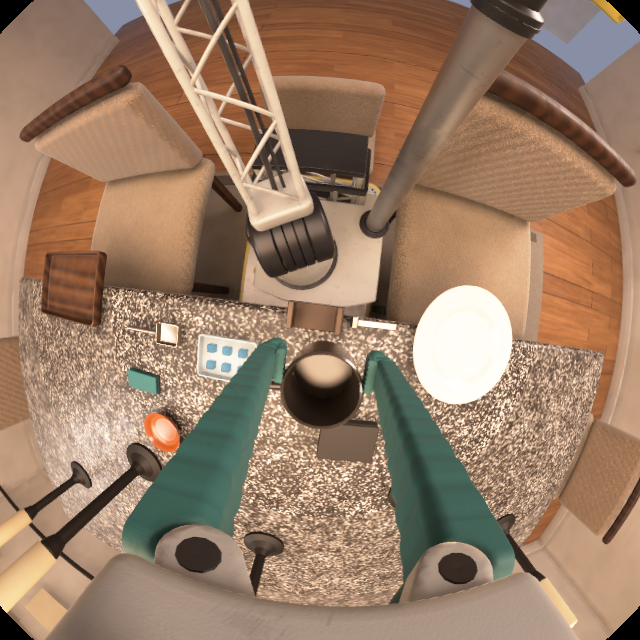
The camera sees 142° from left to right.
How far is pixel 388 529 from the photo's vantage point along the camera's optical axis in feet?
1.782

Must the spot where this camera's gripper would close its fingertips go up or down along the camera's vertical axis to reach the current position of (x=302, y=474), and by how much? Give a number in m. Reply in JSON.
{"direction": "down", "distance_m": 0.311}

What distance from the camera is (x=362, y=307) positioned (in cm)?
98.2

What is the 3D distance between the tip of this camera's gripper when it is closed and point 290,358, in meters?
0.228

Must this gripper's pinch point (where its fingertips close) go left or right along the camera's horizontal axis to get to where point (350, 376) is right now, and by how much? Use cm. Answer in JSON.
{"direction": "right", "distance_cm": 3.7}

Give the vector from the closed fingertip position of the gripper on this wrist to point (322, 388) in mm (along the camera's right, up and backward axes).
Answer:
(-2, -45, -60)

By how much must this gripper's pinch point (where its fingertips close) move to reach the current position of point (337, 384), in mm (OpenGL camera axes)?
(19, -39, -59)

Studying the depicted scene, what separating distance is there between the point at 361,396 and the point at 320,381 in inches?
3.86

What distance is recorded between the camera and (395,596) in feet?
0.118

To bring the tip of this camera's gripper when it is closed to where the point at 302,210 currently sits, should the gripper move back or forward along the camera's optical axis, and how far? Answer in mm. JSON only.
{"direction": "forward", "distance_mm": 101}

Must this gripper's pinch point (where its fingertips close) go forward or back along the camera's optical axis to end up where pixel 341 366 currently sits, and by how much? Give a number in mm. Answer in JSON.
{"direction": "forward", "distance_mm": 57}

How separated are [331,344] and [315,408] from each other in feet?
0.283

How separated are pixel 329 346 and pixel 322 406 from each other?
0.087 m

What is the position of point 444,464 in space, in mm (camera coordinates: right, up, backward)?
(47, -55, -80)

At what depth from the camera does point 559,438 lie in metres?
0.515

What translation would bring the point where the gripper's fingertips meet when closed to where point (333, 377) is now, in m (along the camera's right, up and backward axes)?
(0.013, -0.028, -0.058)

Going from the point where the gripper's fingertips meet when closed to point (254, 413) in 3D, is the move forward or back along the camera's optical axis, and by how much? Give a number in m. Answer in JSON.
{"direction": "back", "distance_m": 0.178}

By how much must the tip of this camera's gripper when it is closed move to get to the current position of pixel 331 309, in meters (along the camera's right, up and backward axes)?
(0.016, 0.073, -0.200)

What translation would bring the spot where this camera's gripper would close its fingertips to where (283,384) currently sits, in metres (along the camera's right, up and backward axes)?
(-0.046, -0.018, 0.025)

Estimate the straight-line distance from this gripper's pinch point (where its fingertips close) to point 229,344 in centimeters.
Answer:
29.0
